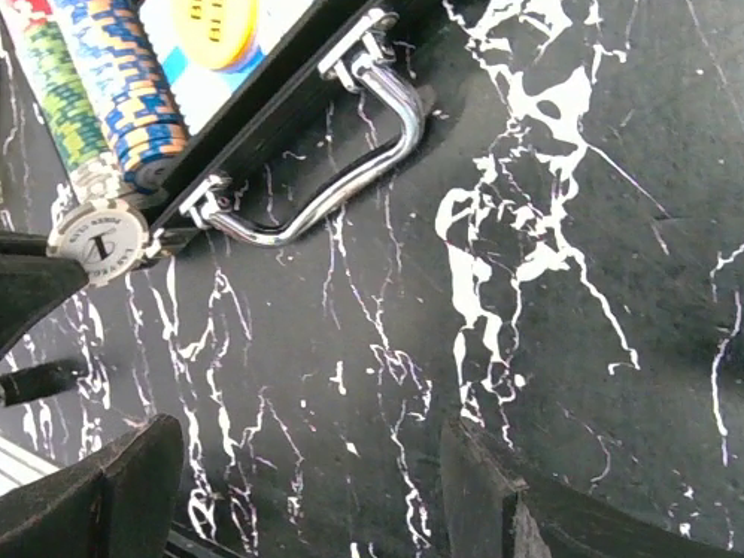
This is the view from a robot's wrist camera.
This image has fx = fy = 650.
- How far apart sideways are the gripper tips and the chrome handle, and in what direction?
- About 0.014m to the right, I think.
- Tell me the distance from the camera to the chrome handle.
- About 0.216m from the camera.
